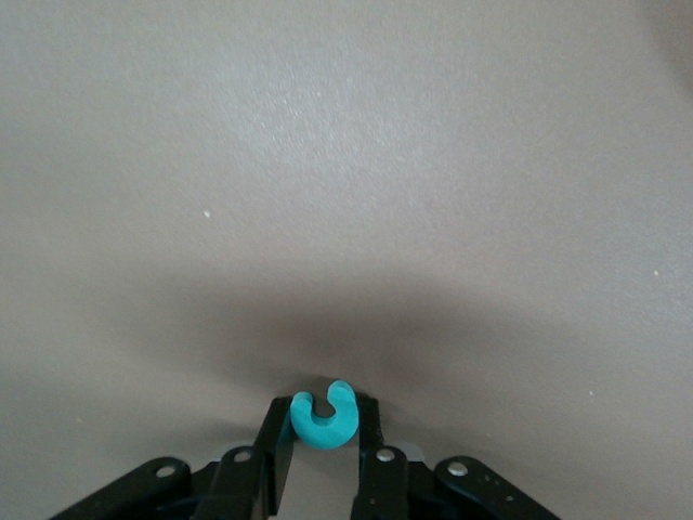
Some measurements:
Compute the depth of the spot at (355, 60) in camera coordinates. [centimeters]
Depth: 14.2 centimeters.

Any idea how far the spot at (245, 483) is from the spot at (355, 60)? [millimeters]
roughly 133 millimeters

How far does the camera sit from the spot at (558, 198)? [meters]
Depth: 0.148 meters.

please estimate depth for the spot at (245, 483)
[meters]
The camera is 0.102 meters from the spot at (245, 483).

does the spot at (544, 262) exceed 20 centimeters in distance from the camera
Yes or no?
No

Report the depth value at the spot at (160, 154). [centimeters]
I'd estimate 14.5 centimeters.

